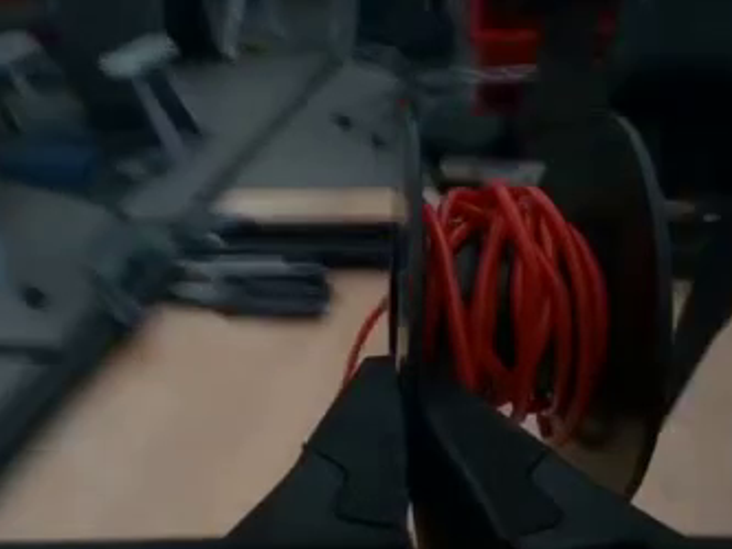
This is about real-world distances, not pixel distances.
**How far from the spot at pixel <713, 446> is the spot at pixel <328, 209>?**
1.5 ft

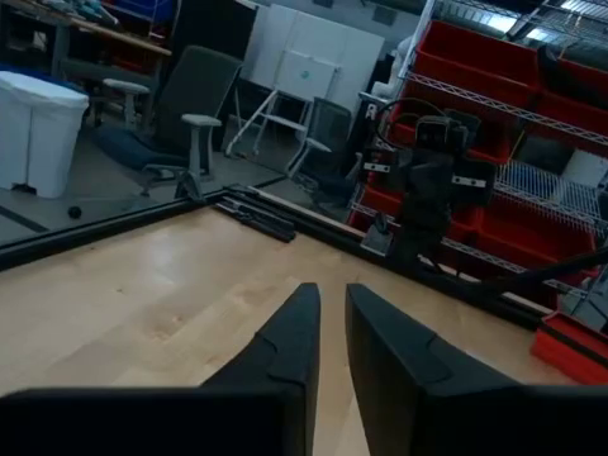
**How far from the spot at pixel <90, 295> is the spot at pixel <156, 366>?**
0.4 ft

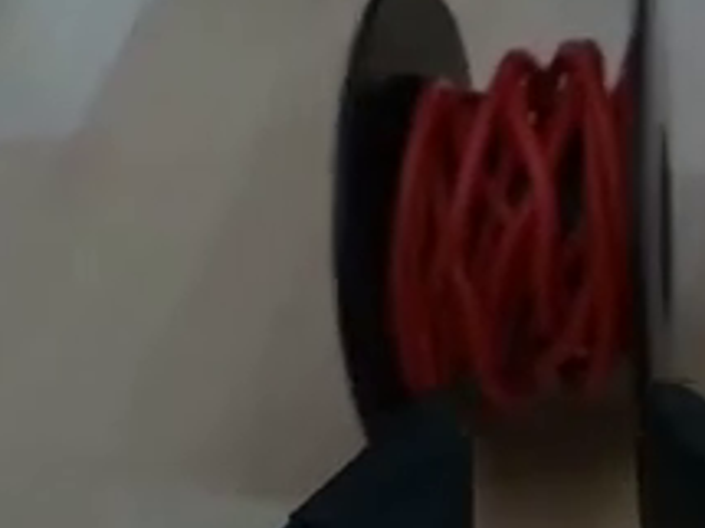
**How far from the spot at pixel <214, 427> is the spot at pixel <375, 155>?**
0.2 ft

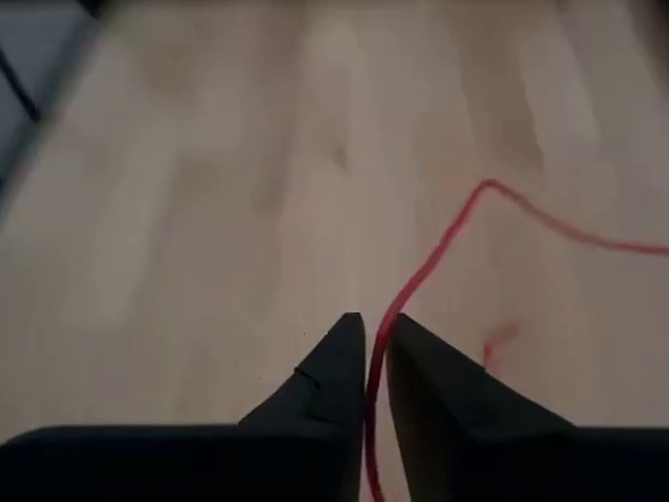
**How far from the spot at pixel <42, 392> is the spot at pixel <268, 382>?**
0.4 ft

